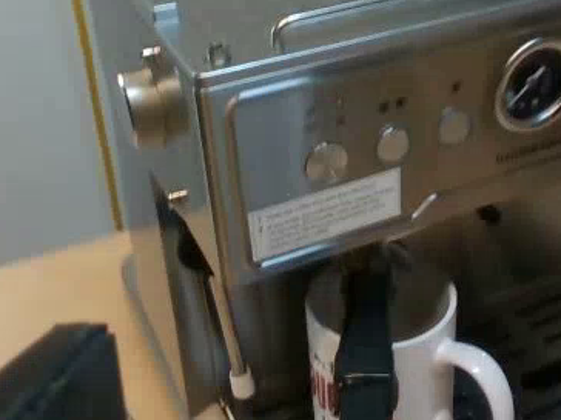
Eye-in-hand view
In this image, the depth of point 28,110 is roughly 114.6 cm.
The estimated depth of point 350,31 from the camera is 35.8 cm.
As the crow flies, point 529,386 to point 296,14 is 31.1 cm.
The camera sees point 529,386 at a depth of 56.0 cm.
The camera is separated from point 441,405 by 49.6 cm.
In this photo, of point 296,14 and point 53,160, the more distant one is point 53,160.
